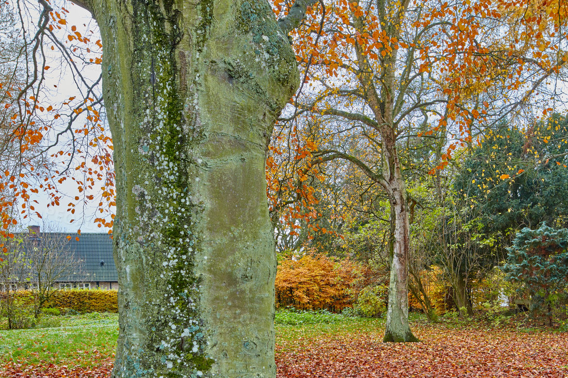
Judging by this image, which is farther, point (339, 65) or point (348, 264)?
point (348, 264)

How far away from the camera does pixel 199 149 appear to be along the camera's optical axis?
121 inches

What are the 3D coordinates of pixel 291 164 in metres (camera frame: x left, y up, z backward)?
(-0.17, 0.48, -9.77)

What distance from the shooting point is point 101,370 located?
7.47m

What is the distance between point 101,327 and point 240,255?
13.8 m

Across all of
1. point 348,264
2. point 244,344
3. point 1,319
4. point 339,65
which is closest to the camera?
point 244,344

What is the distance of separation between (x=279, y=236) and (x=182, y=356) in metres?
18.1

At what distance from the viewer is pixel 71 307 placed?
851 inches

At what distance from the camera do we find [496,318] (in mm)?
15220

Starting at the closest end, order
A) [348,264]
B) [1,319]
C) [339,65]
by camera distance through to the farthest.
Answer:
[339,65], [1,319], [348,264]

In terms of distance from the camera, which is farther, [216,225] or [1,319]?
[1,319]

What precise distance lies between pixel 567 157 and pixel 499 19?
9188 mm

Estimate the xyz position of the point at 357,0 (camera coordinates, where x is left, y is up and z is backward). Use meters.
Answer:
(-1.39, 3.51, -9.35)

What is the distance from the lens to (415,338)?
435 inches

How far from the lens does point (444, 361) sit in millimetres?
7985

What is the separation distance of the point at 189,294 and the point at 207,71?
1.40 metres

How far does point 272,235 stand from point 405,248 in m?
8.45

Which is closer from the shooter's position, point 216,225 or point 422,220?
point 216,225

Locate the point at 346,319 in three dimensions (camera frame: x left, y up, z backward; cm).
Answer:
(-232, -487, -1754)

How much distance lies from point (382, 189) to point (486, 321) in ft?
18.2

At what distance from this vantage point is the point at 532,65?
943cm

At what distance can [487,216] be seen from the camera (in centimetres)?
1587

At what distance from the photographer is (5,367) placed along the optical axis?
747cm
